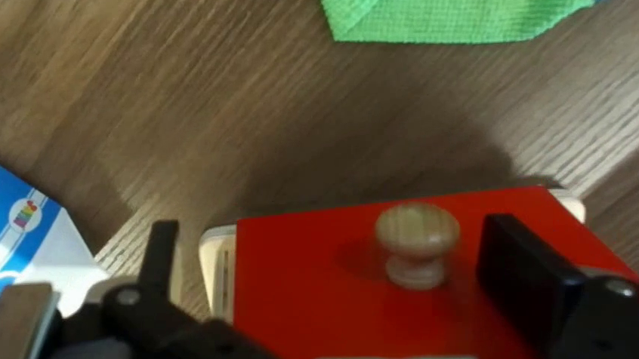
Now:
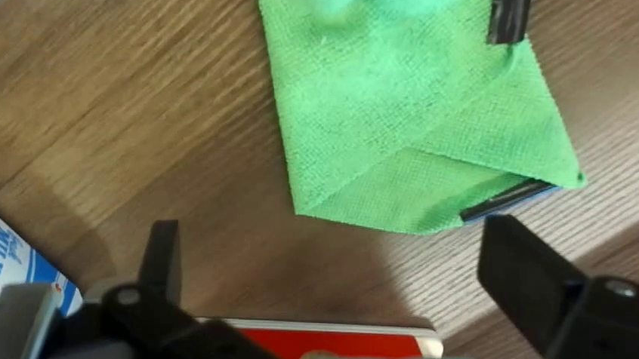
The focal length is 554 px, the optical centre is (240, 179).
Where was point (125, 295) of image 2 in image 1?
on the gripper
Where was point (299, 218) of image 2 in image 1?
[342, 47]
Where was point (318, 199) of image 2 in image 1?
[364, 6]
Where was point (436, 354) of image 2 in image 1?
[578, 215]
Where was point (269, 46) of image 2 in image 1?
out of view
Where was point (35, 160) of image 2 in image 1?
out of view
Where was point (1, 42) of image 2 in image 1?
out of view
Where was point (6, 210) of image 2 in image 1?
out of view
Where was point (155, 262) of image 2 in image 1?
on the gripper
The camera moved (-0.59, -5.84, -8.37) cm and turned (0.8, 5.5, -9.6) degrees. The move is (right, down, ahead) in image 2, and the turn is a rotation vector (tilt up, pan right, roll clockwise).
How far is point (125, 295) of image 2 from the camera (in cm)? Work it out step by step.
Same point in image 1: it moves with the camera, so can't triangulate
Estimated depth ≈ 11.3 cm
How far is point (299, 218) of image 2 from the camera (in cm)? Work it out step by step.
Same point in image 1: (342, 47)
Lens distortion: small
Corrected for the turn = (342, 47) rotated by (-0.8, -5.5, 9.6) degrees = (307, 71)
Disparity in y = 71 − 218 = -147 px
Pixels from centre = 71 − 179 = -108 px
Depth = (focal length × move down − pixels from centre × move ahead) / disparity = (554 × (-5.84) − (-108) × (-8.37)) / (-147) = (-3235.36 − 903.96) / (-147) = -4139.32 / (-147) = 28.2 cm
